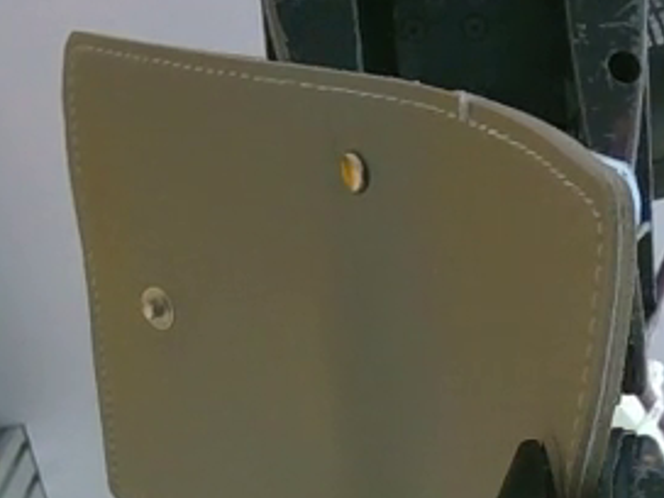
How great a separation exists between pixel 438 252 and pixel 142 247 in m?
0.059

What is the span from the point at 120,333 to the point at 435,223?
72 mm

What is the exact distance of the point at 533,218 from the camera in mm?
135

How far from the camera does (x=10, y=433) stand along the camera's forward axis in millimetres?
894

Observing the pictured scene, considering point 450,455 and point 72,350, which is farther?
point 72,350

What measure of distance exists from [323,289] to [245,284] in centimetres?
1.5

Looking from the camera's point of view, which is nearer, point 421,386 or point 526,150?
point 526,150

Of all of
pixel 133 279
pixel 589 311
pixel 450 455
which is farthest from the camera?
pixel 133 279

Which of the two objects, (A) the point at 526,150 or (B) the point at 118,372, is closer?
(A) the point at 526,150

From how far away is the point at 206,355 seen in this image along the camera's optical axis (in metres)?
0.187

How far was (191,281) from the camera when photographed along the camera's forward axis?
0.603 ft

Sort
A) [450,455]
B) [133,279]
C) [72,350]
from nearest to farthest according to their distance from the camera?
[450,455] < [133,279] < [72,350]

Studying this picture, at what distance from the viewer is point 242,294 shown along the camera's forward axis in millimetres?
178

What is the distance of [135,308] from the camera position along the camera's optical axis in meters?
0.194

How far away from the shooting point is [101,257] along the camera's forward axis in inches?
7.65

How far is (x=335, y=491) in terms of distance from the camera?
0.178 metres

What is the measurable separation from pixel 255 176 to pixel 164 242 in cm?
2.4

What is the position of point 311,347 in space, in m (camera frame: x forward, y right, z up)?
(0.173, -0.003, -0.016)

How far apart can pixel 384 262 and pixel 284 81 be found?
0.097 feet

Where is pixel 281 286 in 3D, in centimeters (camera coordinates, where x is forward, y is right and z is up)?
(17.3, -0.7, -0.6)

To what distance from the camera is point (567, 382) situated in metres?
0.135

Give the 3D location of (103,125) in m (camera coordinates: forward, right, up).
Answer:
(0.185, -0.035, 0.019)
